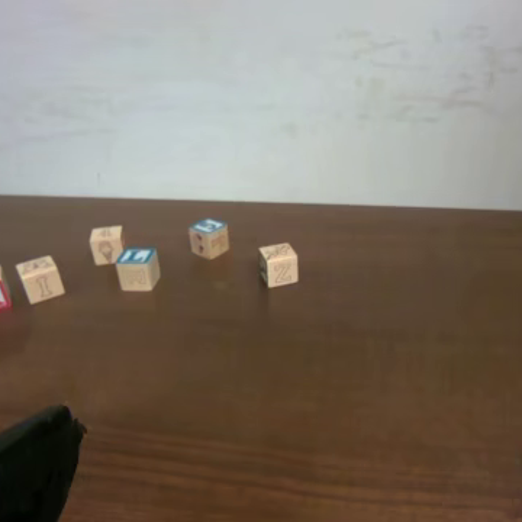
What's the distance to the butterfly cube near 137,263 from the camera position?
43cm
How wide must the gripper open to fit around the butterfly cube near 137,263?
4cm
